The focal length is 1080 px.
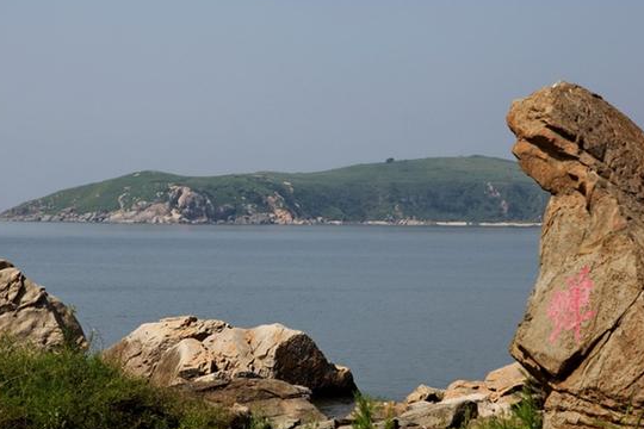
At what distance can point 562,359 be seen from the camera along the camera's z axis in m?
8.79

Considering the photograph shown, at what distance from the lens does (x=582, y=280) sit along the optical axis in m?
9.00

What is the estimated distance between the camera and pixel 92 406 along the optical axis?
35.9 ft

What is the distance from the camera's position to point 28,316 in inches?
689

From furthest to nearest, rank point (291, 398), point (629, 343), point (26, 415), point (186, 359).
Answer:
point (186, 359), point (291, 398), point (26, 415), point (629, 343)

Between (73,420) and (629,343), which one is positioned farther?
(73,420)

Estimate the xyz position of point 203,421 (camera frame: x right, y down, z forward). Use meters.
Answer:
(-1.25, 2.18, 11.37)

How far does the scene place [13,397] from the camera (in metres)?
11.0

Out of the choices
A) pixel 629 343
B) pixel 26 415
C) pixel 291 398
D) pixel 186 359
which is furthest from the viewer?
pixel 186 359

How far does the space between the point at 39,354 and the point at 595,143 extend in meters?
6.88

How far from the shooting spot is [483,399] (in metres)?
19.0

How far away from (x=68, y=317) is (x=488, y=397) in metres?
8.04

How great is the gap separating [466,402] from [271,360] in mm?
10608

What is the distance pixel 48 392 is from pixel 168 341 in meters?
14.2

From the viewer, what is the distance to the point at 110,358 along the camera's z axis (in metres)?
14.2

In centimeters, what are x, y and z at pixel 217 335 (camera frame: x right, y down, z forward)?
(-240, 279, 2491)

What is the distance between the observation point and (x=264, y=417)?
1383 cm

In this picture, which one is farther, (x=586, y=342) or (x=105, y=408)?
(x=105, y=408)

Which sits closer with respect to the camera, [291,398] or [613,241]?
[613,241]

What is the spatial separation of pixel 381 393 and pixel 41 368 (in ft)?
71.0

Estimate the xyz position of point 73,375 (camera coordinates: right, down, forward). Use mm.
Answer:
(-2697, 1755, 11782)

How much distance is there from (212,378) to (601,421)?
14.1 meters

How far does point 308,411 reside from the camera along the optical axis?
18822 millimetres
